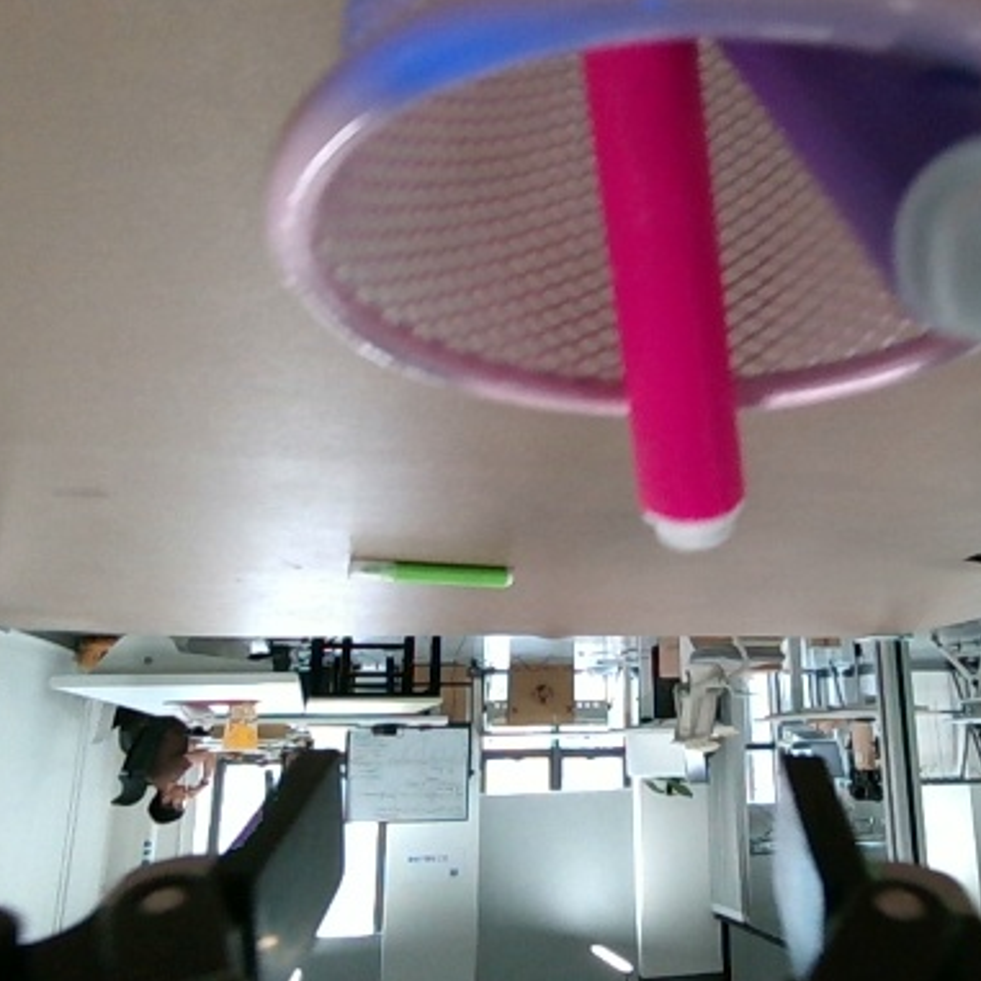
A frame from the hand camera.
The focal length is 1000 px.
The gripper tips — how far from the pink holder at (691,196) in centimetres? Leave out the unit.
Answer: 9.9
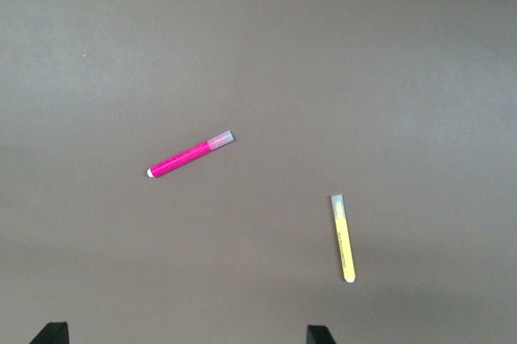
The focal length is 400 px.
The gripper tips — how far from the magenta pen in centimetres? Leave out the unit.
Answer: 43.1
